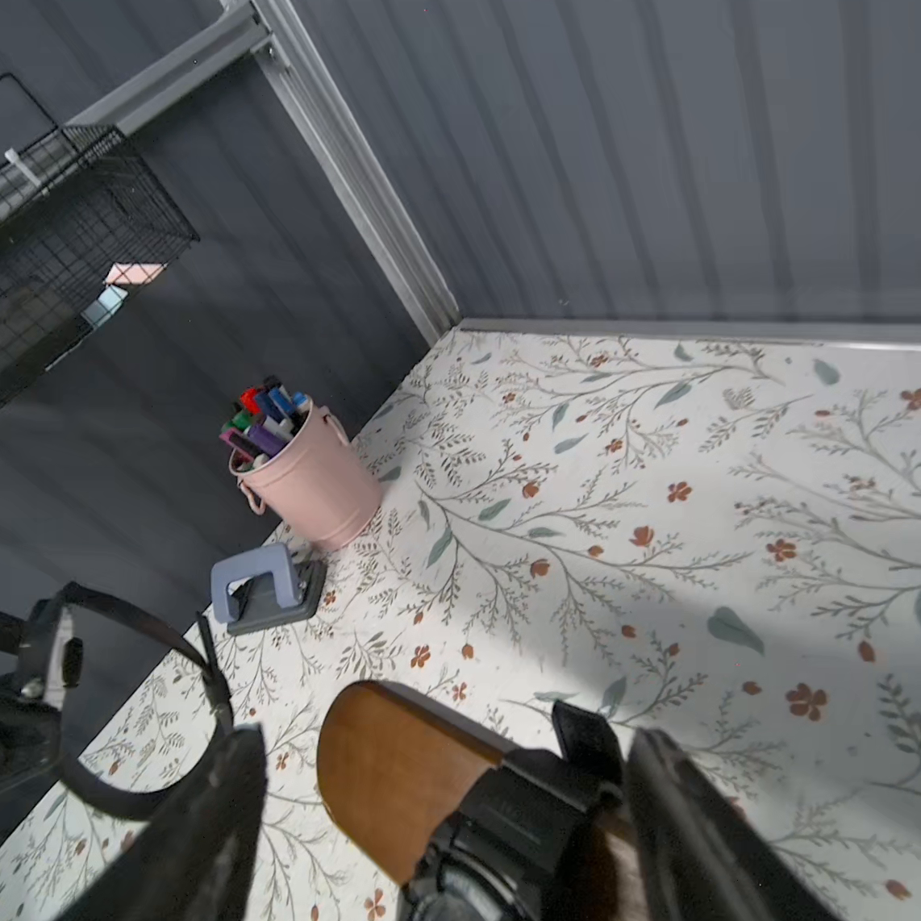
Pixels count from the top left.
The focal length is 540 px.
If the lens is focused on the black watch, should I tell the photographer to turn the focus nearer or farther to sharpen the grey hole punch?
farther
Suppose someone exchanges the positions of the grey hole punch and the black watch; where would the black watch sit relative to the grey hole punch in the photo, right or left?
left
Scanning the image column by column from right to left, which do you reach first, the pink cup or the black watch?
the black watch
